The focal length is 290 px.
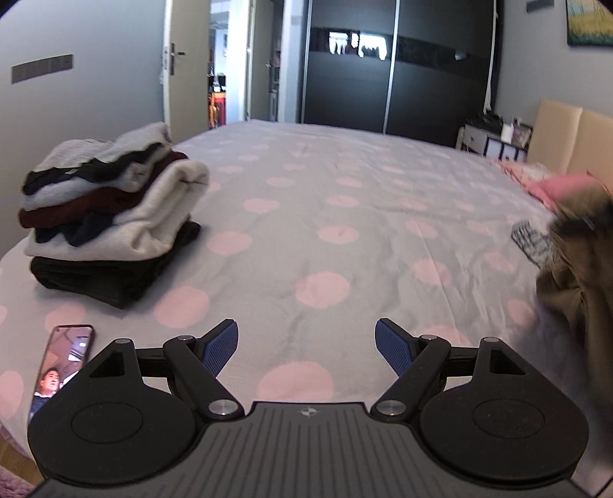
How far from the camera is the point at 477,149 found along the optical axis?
165.0 cm

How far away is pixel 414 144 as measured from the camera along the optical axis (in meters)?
1.383

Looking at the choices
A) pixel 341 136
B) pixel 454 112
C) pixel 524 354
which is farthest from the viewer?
pixel 454 112

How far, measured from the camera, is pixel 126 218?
0.922 ft

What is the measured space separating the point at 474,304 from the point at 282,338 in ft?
0.941

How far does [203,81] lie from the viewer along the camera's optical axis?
210.6 centimetres

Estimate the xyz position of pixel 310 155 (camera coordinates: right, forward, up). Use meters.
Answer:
(0.008, 0.966, 0.354)

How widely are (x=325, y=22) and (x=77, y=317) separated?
2619 millimetres

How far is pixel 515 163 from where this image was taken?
3.862ft

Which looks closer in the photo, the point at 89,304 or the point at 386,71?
the point at 89,304

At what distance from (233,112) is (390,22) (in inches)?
91.88

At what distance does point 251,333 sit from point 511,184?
1.269 m

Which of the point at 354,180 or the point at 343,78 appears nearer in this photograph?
the point at 354,180

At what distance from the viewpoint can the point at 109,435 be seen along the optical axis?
4.2 centimetres

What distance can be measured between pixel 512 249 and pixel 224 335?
0.647 metres

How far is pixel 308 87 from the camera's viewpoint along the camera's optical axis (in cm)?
220.6

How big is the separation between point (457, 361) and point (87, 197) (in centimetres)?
36.4

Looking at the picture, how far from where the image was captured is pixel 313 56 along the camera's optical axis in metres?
2.035

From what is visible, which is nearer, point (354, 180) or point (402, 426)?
point (402, 426)

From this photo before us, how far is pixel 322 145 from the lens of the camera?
3.635ft

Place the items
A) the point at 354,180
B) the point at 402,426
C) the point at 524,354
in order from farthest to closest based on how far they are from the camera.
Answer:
the point at 354,180 > the point at 524,354 > the point at 402,426

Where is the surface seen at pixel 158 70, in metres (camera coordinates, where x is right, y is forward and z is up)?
(-1.051, 1.485, 1.299)

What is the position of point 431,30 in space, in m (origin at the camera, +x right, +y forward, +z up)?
(1.047, 1.684, 1.913)
